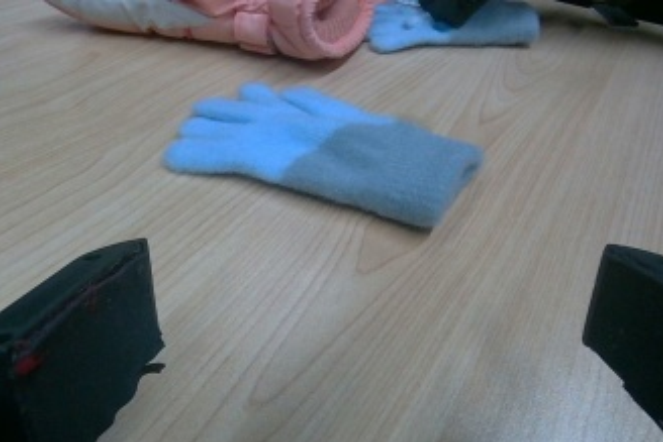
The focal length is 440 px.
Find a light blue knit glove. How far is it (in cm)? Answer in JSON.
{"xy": [504, 25], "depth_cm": 30.0}
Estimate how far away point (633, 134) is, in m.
0.235
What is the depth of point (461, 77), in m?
0.271
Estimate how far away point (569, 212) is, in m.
0.187
